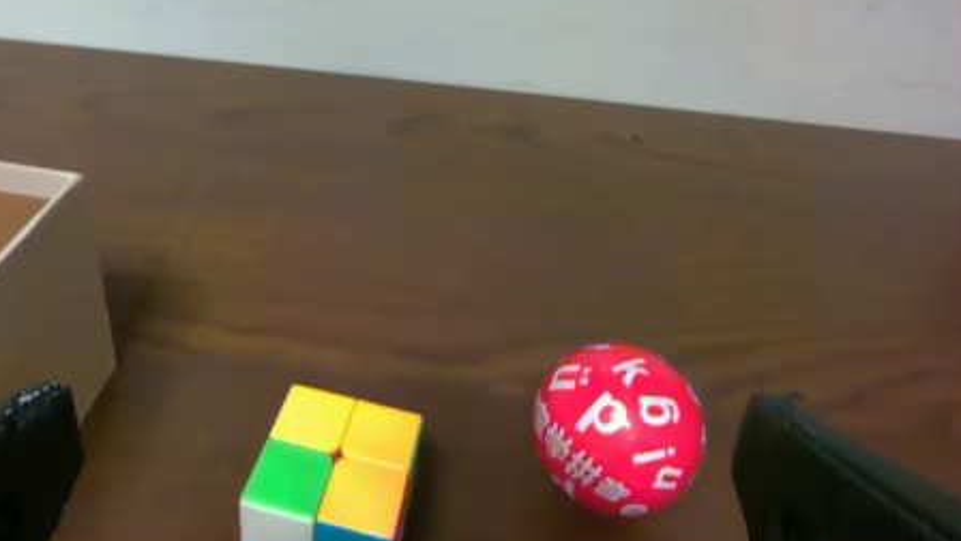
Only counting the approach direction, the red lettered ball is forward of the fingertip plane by 113 mm.
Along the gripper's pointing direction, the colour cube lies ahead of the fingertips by 82 mm.
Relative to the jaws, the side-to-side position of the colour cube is 22 mm left.
